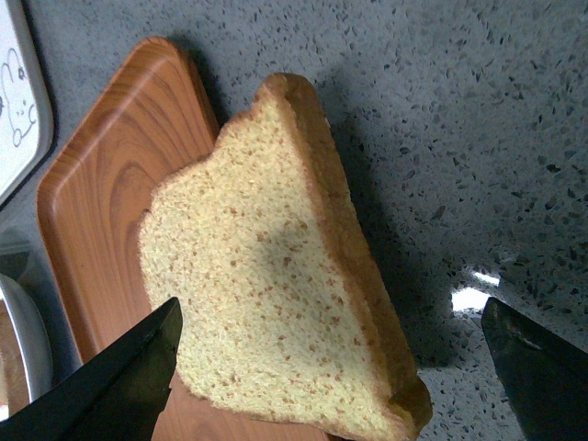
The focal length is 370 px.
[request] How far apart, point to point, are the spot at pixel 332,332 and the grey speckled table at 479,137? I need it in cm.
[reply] 7.5 cm
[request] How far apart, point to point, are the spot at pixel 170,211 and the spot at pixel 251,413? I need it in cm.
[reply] 9.1 cm
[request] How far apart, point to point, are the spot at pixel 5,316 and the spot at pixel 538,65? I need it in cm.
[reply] 40.9 cm
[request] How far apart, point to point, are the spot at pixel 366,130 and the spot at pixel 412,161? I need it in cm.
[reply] 2.1 cm
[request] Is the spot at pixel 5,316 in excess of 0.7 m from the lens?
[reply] no
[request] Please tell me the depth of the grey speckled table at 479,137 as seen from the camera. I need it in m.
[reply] 0.112 m
